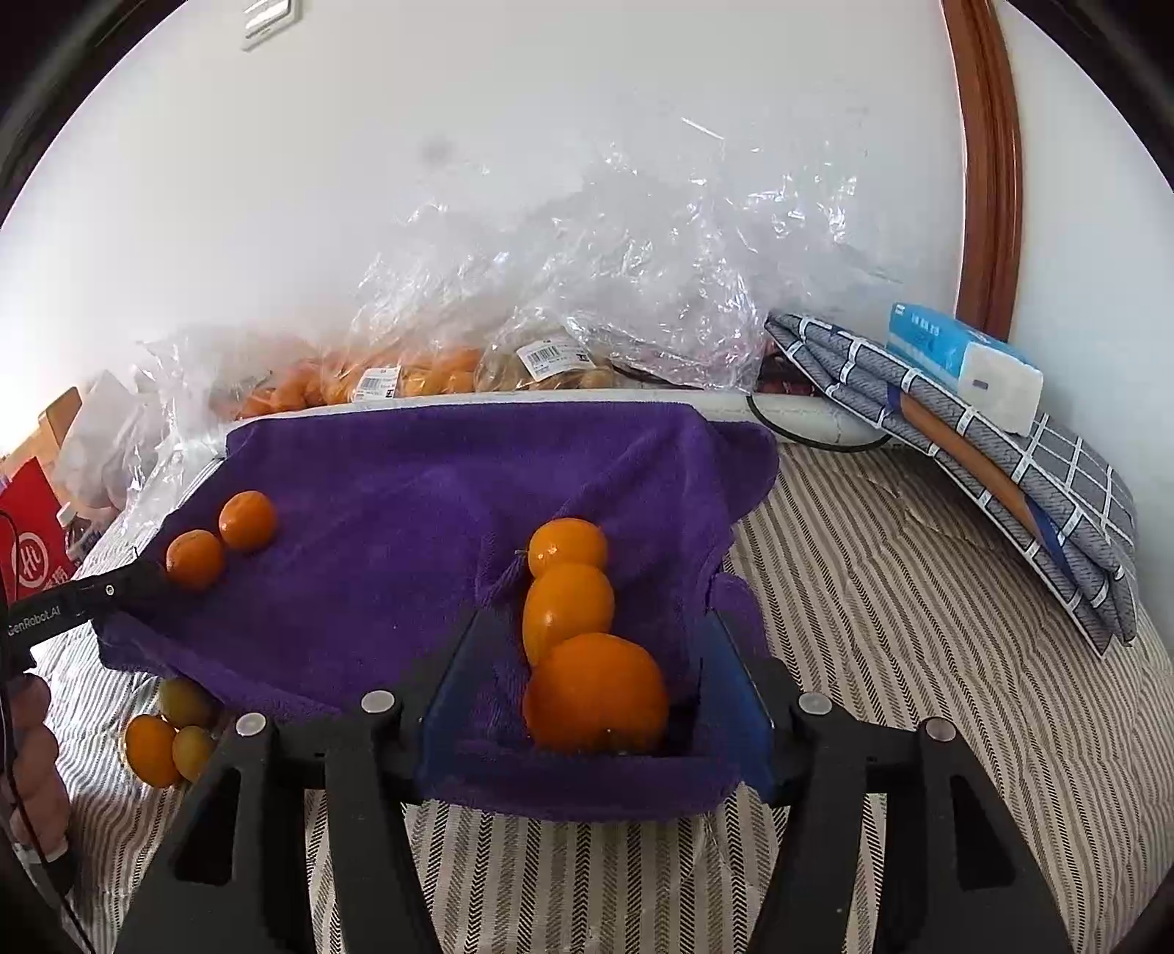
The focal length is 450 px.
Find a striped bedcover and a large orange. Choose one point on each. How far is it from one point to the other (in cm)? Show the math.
Striped bedcover: pixel (899, 604), depth ≈ 17.3 cm
Large orange: pixel (560, 541), depth ≈ 17.9 cm
Offset in the image plane ≈ 15.9 cm
Depth offset = 17.9 − 17.3 = 0.6 cm
Total distance = √(offset in the image plane² + depth offset²) = √(15.9² + 0.6²) = 15.9 cm
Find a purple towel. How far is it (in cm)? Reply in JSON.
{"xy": [409, 514], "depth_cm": 23.5}
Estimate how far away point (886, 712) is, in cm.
13.4
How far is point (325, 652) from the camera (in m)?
0.165
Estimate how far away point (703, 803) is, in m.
0.108
